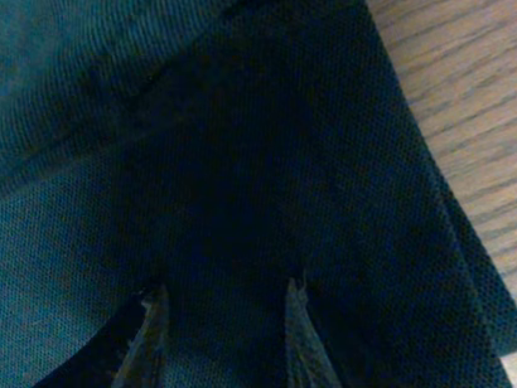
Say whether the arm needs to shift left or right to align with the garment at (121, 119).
left
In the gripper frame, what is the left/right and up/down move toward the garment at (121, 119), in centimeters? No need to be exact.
2 centimeters left / 4 centimeters up
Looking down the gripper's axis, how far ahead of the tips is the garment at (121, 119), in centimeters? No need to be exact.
approx. 2 centimeters
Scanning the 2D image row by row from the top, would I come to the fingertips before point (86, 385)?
yes
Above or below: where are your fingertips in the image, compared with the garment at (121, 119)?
below
